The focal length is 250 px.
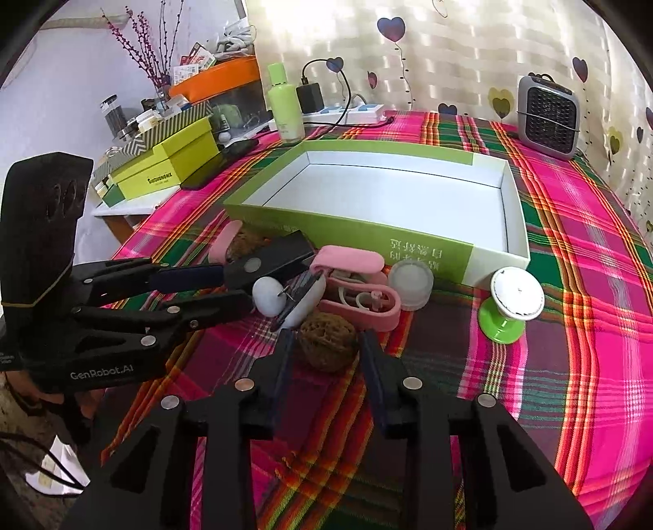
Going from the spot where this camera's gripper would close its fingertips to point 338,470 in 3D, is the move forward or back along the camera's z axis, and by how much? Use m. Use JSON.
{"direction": "back", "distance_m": 0.036}

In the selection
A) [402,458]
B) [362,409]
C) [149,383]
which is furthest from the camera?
[149,383]

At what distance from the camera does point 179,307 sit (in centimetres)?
11.6

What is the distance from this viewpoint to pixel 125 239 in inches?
32.58

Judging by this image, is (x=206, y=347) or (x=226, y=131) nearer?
(x=206, y=347)

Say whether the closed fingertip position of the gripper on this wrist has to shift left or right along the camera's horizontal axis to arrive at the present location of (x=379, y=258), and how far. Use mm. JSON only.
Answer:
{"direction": "right", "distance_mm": 31}

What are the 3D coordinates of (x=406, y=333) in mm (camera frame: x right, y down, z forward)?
(47, 34, 135)

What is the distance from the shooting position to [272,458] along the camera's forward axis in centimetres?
10.1

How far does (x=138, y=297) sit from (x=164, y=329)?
0.163 metres

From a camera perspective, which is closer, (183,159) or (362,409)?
(362,409)

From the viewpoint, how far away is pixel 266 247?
0.582 feet

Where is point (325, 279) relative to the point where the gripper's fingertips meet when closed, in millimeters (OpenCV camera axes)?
(-1, -33, 18)

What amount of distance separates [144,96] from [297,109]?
975mm

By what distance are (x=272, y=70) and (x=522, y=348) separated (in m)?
0.473

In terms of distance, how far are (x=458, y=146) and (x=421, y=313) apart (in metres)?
0.289

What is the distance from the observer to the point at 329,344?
0.115m

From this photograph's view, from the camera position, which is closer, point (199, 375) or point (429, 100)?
point (199, 375)

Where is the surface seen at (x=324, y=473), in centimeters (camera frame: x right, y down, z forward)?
(0.0, 9.6, 9.3)

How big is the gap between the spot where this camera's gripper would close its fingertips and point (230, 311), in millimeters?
58

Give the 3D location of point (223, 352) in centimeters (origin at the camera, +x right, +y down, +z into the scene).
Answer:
(-6.6, 5.2, 15.0)

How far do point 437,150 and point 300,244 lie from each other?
17.8cm

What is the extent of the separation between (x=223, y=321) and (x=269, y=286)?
0.035 m

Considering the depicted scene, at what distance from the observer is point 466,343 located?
0.396 feet

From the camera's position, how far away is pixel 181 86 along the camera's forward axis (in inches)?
17.78

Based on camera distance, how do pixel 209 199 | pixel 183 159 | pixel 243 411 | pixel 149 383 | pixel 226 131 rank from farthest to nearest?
1. pixel 226 131
2. pixel 183 159
3. pixel 209 199
4. pixel 149 383
5. pixel 243 411

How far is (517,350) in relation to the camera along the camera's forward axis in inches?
4.21

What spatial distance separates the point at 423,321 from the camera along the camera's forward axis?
13.8 centimetres
